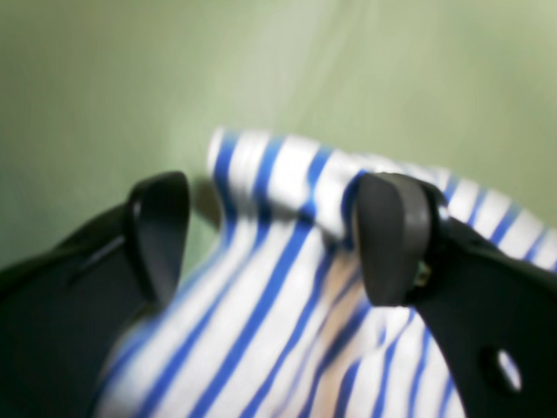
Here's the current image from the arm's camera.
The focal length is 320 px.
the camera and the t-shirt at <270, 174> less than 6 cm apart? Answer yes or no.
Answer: No
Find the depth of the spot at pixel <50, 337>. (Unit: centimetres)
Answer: 6.2 cm
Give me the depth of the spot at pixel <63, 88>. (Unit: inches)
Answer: 4.8 in
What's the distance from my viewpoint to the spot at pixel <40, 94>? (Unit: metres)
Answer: 0.119 m
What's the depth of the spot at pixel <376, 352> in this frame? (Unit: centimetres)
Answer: 13.8 cm
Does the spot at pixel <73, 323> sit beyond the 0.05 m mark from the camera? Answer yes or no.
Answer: Yes
